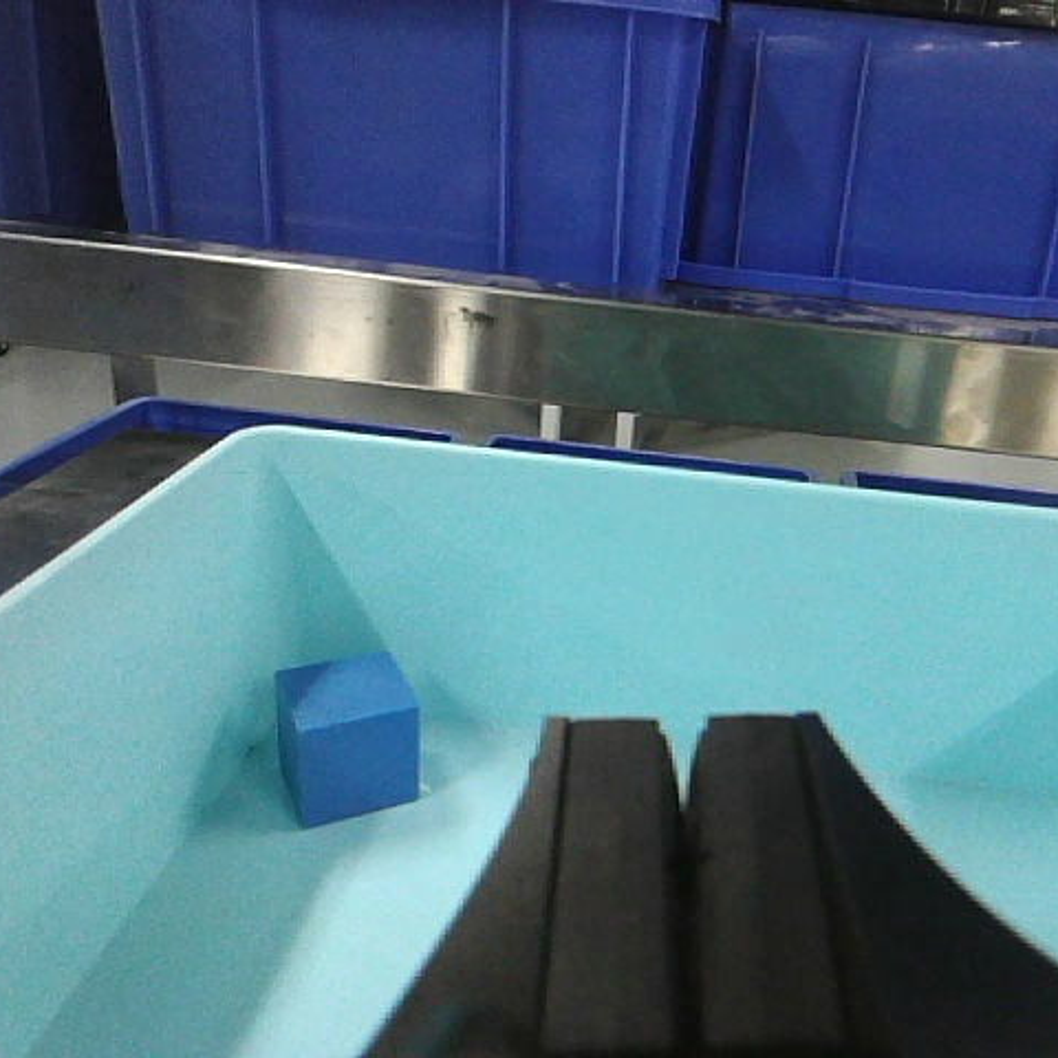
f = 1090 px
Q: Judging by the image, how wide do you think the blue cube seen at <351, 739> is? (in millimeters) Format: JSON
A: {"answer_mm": 42}
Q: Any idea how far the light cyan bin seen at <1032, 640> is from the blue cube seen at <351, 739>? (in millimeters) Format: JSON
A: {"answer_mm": 214}
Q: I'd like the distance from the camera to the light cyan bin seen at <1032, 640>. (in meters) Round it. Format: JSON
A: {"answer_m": 0.35}
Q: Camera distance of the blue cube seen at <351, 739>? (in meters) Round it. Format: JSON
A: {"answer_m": 0.31}
